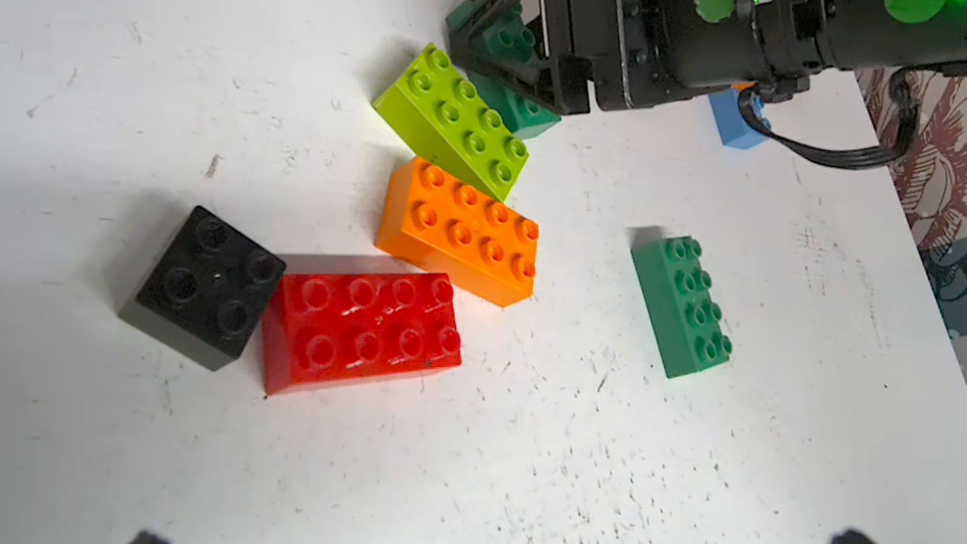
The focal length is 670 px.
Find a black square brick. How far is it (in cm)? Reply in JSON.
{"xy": [197, 306], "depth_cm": 18.4}
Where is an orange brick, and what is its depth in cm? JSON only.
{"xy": [449, 228], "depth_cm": 25.2}
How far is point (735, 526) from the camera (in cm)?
33.4
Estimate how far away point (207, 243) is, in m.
0.19
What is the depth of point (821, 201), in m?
0.55
